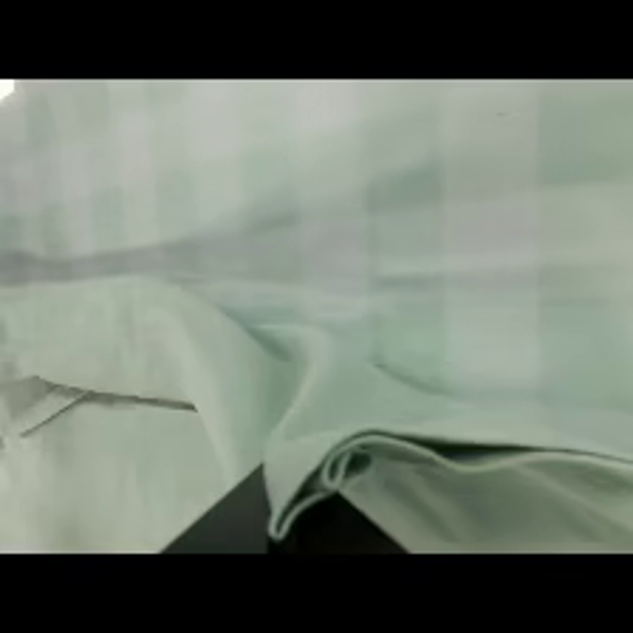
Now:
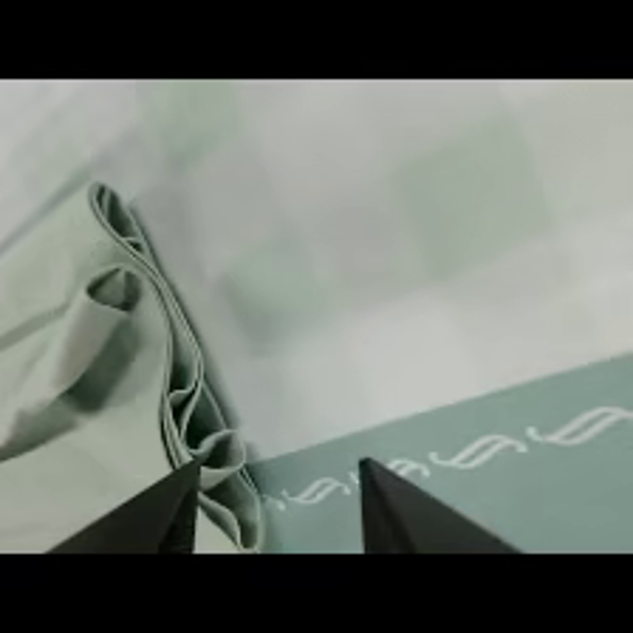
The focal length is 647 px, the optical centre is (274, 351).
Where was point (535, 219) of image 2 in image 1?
out of view
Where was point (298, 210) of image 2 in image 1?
out of view
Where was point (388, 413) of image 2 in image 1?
out of view
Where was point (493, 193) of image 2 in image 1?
out of view
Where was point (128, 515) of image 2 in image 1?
on the gripper
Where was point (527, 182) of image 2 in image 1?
out of view
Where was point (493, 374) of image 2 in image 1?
out of view
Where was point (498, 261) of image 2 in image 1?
out of view
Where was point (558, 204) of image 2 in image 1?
out of view
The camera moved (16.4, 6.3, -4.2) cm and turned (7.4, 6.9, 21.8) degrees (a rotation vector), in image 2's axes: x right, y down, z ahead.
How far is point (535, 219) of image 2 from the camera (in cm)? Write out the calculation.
Match in image 1: out of view, so can't triangulate
Depth ~ 19.4 cm
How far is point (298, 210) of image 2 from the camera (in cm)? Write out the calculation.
Match in image 1: out of view, so can't triangulate
Depth ~ 23.7 cm
